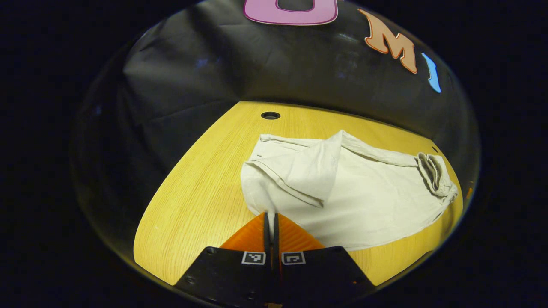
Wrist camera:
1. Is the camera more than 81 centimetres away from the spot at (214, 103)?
Nope
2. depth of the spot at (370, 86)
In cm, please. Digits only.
33.1
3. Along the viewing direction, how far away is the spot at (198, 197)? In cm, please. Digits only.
16.8
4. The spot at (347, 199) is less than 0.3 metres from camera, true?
Yep
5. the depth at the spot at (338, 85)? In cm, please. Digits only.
36.5
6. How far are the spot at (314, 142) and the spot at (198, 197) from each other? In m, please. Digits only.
0.240
